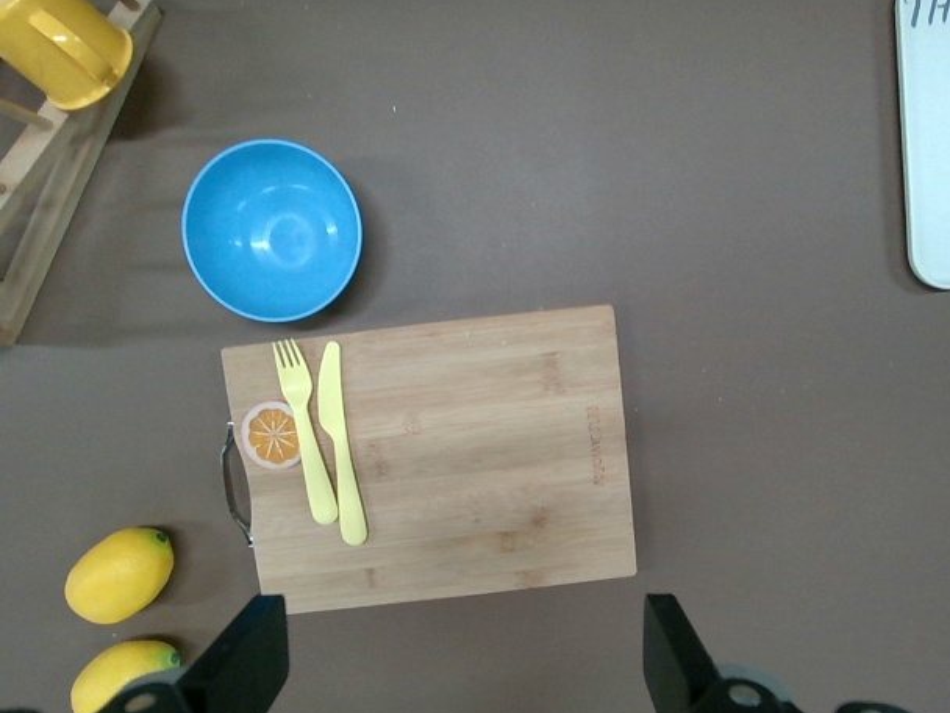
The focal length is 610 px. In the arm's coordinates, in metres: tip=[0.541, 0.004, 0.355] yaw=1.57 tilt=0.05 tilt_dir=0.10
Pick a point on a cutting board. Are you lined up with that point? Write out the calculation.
Cutting board: pixel (488, 419)
Where the gripper would land: (490, 395)
Error right in the image ≈ -0.002 m
Error up in the image ≈ -0.020 m
Image right, in the arm's axes = (cos(yaw), sin(yaw)) = (cos(1.57), sin(1.57)) = (0.001, 1.000)
Image up, in the arm's axes = (-sin(yaw), cos(yaw)) = (-1.000, 0.001)
Move = error right × image right + error up × image up = -0.002 × (0.001, 1.000) + (-0.020) × (-1.000, 0.001) = (0.020, -0.002) m
Goal = tip + move = (0.541, 0.004) + (0.020, -0.002) = (0.561, 0.002) m
Distance to move = √(0.020² + (-0.002)²) = 0.02010 m
Lined up (within 0.02 m)? 0.02010 ≥ 0.02, so no
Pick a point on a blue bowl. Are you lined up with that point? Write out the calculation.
Blue bowl: pixel (272, 219)
Where the gripper would land: (490, 395)
Error right in the image ≈ -0.173 m
Error up in the image ≈ 0.147 m
Image right, in the arm's axes = (cos(yaw), sin(yaw)) = (cos(1.57), sin(1.57)) = (0.001, 1.000)
Image up, in the arm's axes = (-sin(yaw), cos(yaw)) = (-1.000, 0.001)
Move = error right × image right + error up × image up = -0.173 × (0.001, 1.000) + 0.147 × (-1.000, 0.001) = (-0.147, -0.173) m
Goal = tip + move = (0.541, 0.004) + (-0.147, -0.173) = (0.394, -0.169) m
Distance to move = √((-0.147)² + (-0.173)²) = 0.227 m
Lined up (within 0.02 m)? 0.227 ≥ 0.02, so no
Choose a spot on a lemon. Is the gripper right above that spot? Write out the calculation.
Lemon: pixel (122, 571)
Where the gripper would land: (490, 395)
Error right in the image ≈ -0.296 m
Error up in the image ≈ -0.129 m
Image right, in the arm's axes = (cos(yaw), sin(yaw)) = (cos(1.57), sin(1.57)) = (0.001, 1.000)
Image up, in the arm's axes = (-sin(yaw), cos(yaw)) = (-1.000, 0.001)
Move = error right × image right + error up × image up = -0.296 × (0.001, 1.000) + (-0.129) × (-1.000, 0.001) = (0.129, -0.296) m
Goal = tip + move = (0.541, 0.004) + (0.129, -0.296) = (0.670, -0.292) m
Distance to move = √(0.129² + (-0.296)²) = 0.323 m
Lined up (within 0.02 m)? 0.323 ≥ 0.02, so no
